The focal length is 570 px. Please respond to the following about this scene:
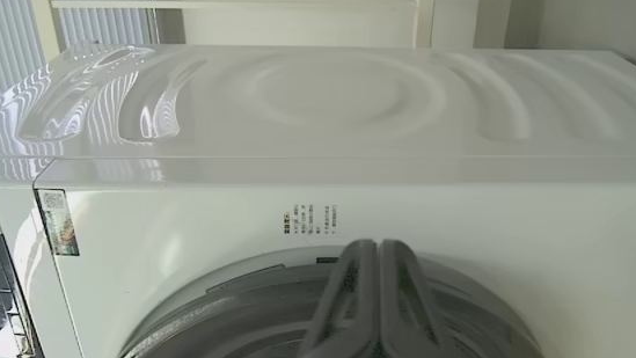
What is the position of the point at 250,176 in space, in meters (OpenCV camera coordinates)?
(-0.054, -0.002, 0.474)

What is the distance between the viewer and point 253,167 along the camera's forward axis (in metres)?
0.486

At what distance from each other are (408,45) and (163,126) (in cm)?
77.3

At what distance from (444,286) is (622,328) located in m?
0.214

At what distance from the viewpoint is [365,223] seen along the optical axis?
47.4 cm

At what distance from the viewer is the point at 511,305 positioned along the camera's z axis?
0.519 metres

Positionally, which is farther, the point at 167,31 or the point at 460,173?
the point at 167,31

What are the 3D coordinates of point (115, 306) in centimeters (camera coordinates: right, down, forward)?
(-17.9, 11.3, 52.2)

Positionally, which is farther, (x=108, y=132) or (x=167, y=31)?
(x=167, y=31)

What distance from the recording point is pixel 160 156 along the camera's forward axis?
0.503 metres

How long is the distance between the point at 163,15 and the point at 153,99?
0.645m

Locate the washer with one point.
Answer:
(432,119)

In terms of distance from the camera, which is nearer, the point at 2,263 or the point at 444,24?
the point at 2,263

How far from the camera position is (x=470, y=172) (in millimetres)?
473

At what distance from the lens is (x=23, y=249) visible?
1.626ft

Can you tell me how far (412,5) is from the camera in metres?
1.162

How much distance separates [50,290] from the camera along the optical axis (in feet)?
1.689

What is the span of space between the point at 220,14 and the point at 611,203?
92.1 cm
